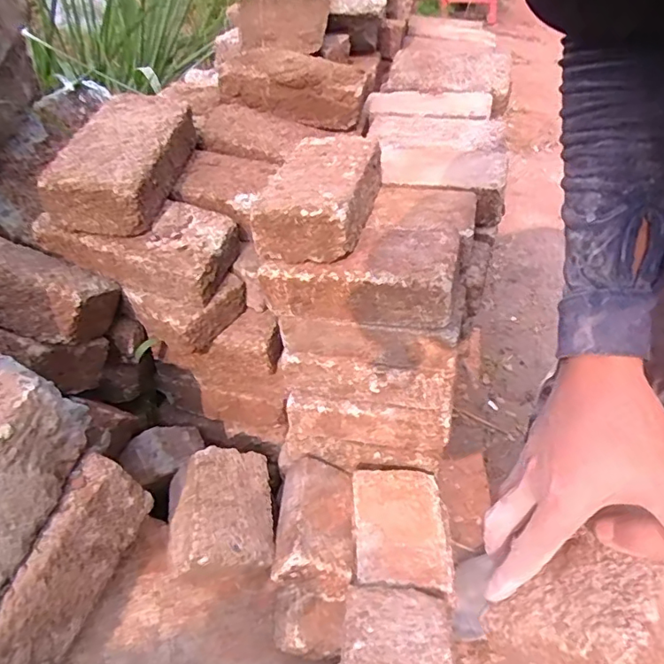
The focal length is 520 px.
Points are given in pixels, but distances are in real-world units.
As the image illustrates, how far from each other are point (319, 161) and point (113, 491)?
1.363 ft

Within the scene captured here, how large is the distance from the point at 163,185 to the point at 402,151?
0.35 m

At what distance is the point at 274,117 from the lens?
77.2 cm

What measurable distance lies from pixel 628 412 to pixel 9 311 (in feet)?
1.75

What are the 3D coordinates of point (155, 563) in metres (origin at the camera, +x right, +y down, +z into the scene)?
(-0.207, 0.272, 0.612)

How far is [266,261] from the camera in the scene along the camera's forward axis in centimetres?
57.0

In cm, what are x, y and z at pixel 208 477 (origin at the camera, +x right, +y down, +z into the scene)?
(-14.9, 17.5, 62.7)

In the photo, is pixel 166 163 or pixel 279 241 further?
pixel 166 163

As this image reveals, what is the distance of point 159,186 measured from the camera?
23.38 inches

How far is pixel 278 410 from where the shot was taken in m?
0.74

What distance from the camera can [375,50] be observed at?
100.5cm

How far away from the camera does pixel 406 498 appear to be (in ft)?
2.08

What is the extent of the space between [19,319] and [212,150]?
0.35 metres

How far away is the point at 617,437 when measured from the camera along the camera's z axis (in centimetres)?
28.9

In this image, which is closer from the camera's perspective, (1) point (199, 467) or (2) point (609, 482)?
(2) point (609, 482)

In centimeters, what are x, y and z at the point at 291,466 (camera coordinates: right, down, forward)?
(-5.7, 18.9, 73.3)

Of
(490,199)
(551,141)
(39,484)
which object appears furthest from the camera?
(551,141)

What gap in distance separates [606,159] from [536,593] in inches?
10.67

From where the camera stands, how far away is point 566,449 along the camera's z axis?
0.30 meters

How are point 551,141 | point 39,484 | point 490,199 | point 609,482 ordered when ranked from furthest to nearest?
point 551,141, point 490,199, point 39,484, point 609,482

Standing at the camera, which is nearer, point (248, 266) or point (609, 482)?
point (609, 482)

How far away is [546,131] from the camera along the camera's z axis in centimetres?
234.3

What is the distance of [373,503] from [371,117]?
0.60 m
